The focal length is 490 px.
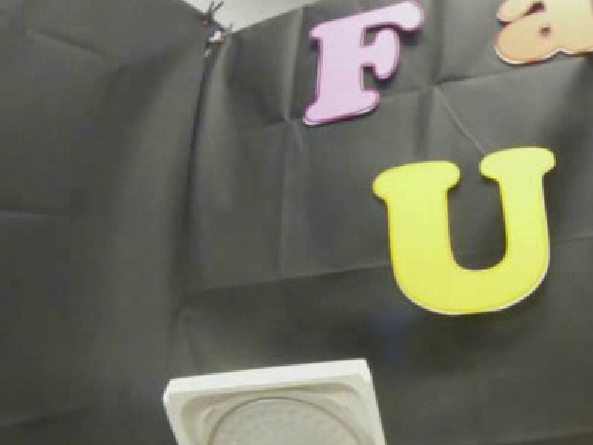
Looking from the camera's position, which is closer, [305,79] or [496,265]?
[496,265]

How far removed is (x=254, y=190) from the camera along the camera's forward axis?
116.6cm

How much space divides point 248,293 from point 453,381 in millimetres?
511

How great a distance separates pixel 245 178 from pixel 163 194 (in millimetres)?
220

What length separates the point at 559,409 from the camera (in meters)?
0.712

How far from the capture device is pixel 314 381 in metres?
0.525

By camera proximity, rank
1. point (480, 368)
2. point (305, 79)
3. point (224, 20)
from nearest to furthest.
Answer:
point (480, 368) → point (305, 79) → point (224, 20)

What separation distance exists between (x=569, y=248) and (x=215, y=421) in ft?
2.257

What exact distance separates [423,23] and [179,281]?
90.7cm

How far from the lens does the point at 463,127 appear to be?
3.087 ft

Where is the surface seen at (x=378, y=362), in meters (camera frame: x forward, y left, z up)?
(0.916, -0.153, -0.315)

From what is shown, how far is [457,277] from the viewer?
86.4 cm

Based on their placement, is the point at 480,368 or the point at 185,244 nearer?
the point at 480,368

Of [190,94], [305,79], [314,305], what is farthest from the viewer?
[190,94]

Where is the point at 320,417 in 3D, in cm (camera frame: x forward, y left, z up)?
(53.1, -1.1, -25.5)

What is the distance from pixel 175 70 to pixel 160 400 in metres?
0.937

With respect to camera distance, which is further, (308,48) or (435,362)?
(308,48)

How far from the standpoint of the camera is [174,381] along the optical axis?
549 millimetres

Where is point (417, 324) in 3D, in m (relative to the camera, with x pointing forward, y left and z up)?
(0.891, -0.231, -0.227)

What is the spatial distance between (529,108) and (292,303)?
0.686 meters

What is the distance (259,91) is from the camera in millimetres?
1263

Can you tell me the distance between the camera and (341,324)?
973 millimetres

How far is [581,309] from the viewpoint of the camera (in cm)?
72.9
